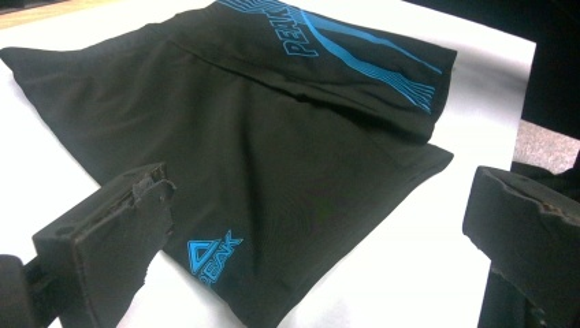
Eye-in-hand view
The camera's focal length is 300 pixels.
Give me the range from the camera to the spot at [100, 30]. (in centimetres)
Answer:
approximately 34.1 cm
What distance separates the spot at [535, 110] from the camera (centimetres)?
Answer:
approximately 108.5 cm
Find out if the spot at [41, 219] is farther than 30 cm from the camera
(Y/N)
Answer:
N
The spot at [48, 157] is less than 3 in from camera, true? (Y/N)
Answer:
N
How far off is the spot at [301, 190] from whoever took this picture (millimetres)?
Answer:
approximately 204 mm
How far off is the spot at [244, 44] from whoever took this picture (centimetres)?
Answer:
approximately 33.6 cm
